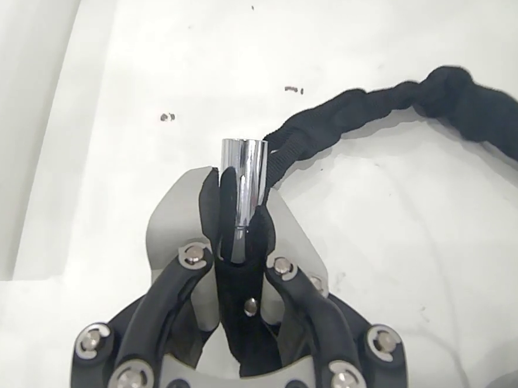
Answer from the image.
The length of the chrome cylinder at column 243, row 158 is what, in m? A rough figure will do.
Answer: 0.05
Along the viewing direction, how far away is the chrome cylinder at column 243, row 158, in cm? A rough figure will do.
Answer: 11
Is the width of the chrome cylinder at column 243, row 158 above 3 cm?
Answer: Nope
